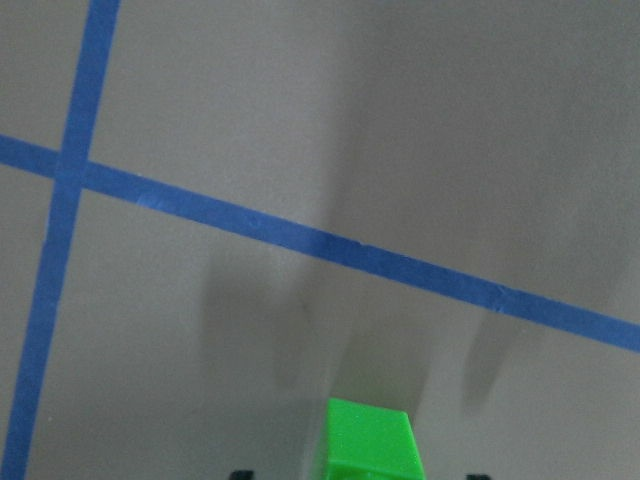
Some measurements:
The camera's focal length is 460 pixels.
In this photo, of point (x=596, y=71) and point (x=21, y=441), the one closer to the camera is point (x=596, y=71).
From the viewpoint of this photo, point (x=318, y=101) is 15.7 cm away.
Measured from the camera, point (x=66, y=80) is 15.7 cm away.
